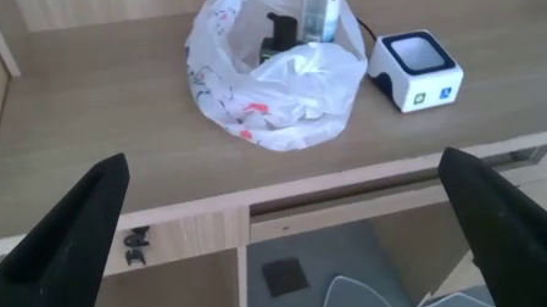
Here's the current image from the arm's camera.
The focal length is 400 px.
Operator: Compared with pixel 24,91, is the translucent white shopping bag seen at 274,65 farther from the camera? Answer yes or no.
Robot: no
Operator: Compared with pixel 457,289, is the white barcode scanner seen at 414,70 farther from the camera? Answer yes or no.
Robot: no
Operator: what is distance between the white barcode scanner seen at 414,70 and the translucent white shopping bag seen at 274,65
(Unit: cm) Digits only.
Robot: 24.1
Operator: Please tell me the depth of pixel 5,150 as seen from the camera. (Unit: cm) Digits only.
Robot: 49.1
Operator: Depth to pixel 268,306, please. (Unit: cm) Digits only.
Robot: 104.0
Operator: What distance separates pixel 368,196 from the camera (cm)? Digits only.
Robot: 59.3
